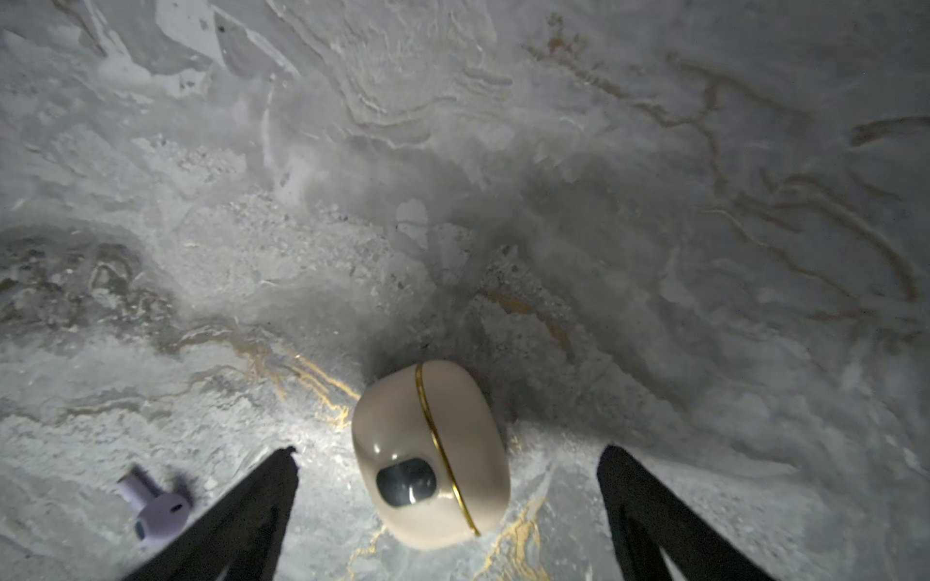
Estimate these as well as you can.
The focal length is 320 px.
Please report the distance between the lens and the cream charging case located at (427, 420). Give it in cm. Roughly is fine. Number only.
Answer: 10
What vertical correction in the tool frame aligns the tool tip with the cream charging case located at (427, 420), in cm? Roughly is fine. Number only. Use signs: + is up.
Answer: 1
